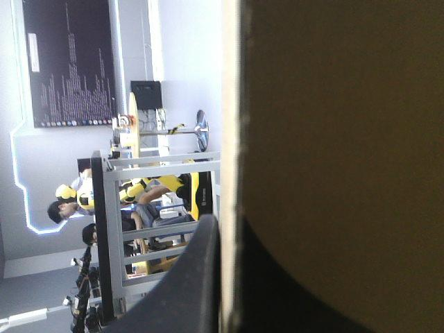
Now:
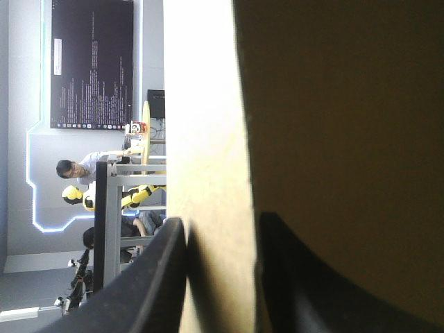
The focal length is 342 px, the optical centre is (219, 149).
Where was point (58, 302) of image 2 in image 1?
[67, 301]
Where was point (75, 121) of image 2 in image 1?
[59, 119]
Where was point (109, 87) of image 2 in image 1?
[90, 81]
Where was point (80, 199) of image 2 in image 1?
[74, 197]
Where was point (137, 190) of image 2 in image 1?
[131, 184]
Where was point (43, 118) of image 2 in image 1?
[25, 118]
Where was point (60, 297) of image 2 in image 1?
[67, 297]
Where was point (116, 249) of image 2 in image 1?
[119, 243]
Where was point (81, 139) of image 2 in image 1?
[67, 137]
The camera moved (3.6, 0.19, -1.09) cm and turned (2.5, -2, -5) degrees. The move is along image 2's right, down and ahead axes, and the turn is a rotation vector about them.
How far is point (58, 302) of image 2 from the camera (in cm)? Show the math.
In image 1: (67, 301)
Lens distortion: small
With the camera's turn undone = (67, 301) rotated by (-2.5, 2, 5) degrees = (65, 303)
Disparity in x = 65 - 58 = 7 px, too small to triangulate
Depth: about 190.7 cm
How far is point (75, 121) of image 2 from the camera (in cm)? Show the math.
In image 1: (59, 119)
Lens distortion: small
With the camera's turn undone = (59, 119) rotated by (-2.5, 2, 5) degrees = (76, 121)
Disparity in x = 76 - 75 = 1 px, too small to triangulate
Depth: about 660.3 cm
